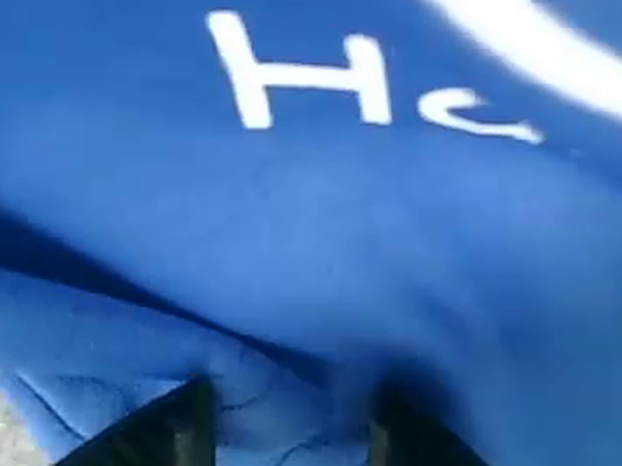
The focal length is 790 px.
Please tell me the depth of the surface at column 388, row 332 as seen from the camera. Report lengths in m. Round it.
0.11 m
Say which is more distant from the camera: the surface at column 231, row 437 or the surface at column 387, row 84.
the surface at column 231, row 437
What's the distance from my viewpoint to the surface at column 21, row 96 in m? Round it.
0.10 m
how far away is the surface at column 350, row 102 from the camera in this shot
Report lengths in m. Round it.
0.10 m
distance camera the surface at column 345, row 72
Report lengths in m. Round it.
0.10 m
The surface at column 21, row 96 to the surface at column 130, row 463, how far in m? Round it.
0.05 m
